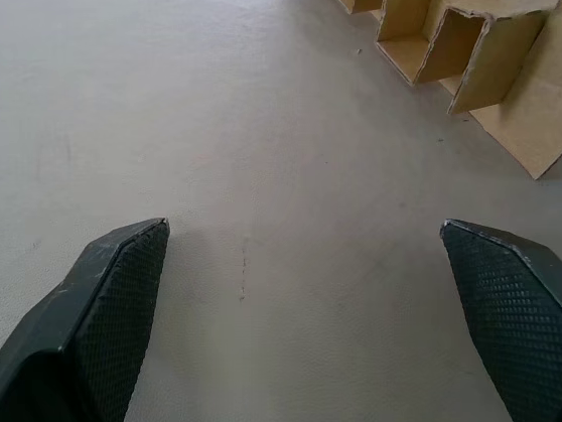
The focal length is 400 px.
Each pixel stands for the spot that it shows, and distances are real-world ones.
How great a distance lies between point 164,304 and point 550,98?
11.5cm

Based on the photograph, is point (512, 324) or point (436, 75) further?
point (436, 75)

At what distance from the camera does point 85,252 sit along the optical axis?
2.95 inches

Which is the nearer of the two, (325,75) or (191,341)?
(191,341)

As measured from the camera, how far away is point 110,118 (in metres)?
0.126

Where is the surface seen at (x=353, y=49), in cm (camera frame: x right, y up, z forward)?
(2.8, 6.3, 15.2)

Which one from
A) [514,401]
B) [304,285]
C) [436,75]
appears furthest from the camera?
[436,75]

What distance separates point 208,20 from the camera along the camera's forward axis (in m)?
0.159

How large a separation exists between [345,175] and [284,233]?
27 mm

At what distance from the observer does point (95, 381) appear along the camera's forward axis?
0.062m

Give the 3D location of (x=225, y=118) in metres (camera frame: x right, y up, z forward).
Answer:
(-0.018, 0.030, 0.129)

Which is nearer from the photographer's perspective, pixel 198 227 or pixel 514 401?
pixel 514 401

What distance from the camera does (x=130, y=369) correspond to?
0.077 metres

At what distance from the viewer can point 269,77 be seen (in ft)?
0.463

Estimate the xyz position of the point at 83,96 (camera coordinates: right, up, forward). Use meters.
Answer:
(-0.067, 0.039, 0.130)

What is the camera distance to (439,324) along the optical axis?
94mm

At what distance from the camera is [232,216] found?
0.359 feet

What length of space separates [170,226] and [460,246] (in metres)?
0.073

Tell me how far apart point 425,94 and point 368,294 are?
0.262 ft

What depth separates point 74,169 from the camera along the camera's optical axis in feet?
0.376

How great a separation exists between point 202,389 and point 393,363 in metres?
0.042

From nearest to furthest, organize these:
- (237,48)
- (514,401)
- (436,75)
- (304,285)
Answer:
(514,401) < (304,285) < (436,75) < (237,48)

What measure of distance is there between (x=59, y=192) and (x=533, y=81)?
0.137 metres
